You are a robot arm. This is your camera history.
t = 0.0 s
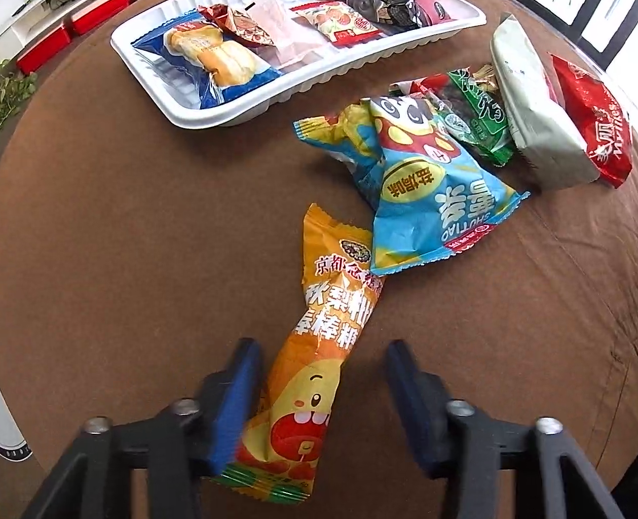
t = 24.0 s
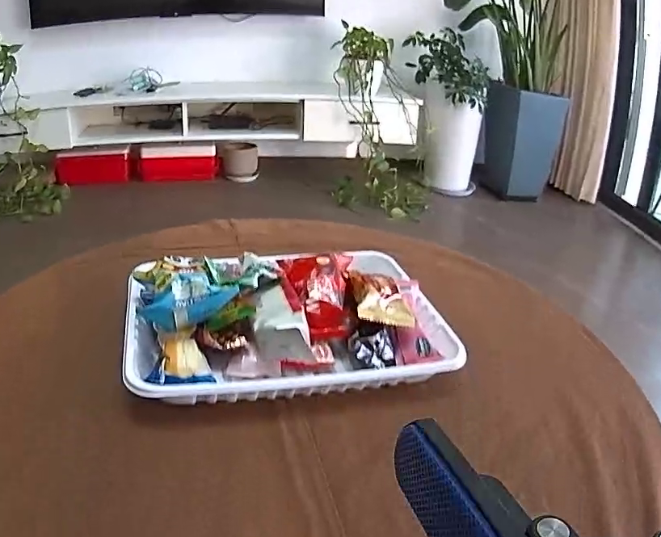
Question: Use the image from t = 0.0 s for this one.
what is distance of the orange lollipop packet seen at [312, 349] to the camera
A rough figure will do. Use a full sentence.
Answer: The orange lollipop packet seen at [312, 349] is at a depth of 11 cm.

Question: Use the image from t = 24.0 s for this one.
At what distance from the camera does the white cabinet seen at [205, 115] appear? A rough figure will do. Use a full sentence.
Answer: Looking through the camera, the white cabinet seen at [205, 115] is about 218 cm away.

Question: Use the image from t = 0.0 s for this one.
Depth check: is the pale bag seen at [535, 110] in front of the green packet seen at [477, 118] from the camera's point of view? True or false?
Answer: True

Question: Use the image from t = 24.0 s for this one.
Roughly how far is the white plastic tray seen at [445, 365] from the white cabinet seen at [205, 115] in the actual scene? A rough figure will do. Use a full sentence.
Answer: distance from the white plastic tray seen at [445, 365] to the white cabinet seen at [205, 115] is roughly 205 cm

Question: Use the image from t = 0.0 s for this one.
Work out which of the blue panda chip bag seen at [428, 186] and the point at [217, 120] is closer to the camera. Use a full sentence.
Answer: For the blue panda chip bag seen at [428, 186] versus the point at [217, 120], closer to the camera is the blue panda chip bag seen at [428, 186].

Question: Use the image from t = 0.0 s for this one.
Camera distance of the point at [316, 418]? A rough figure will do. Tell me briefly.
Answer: The point at [316, 418] is at a depth of 10 cm.

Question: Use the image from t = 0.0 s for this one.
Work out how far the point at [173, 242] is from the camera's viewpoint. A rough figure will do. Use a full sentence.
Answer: The picture puts the point at [173, 242] at a depth of 16 cm.

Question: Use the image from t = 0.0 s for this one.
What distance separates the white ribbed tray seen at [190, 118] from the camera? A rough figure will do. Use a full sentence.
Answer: Seen from the camera, the white ribbed tray seen at [190, 118] lies at a depth of 14 cm.

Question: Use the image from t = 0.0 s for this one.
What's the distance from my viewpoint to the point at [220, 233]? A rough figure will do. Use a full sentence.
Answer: The distance from the camera to the point at [220, 233] comes out to 17 cm.

